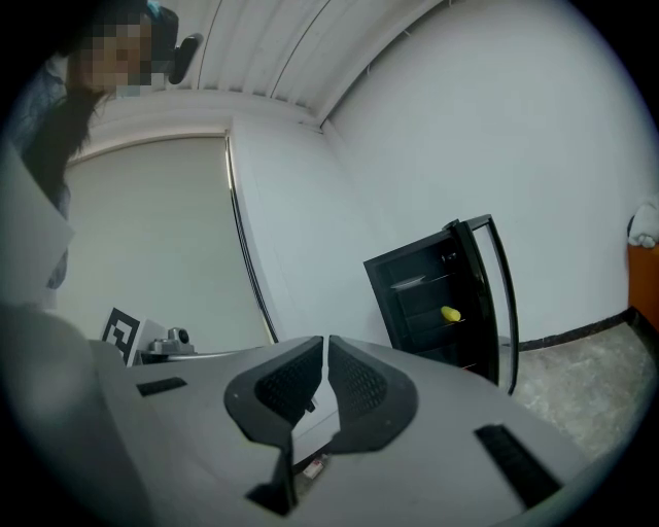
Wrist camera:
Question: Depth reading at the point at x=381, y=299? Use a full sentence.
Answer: The image puts the point at x=381, y=299 at a depth of 60 cm.

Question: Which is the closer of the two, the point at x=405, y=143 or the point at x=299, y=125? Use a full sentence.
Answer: Of the point at x=299, y=125 and the point at x=405, y=143, the one nearer the lens is the point at x=405, y=143.

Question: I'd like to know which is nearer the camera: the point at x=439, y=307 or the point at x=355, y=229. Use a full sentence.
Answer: Comparing the point at x=439, y=307 and the point at x=355, y=229, the smaller distance from the camera belongs to the point at x=439, y=307.

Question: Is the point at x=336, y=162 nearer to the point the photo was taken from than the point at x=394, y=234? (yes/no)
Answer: No

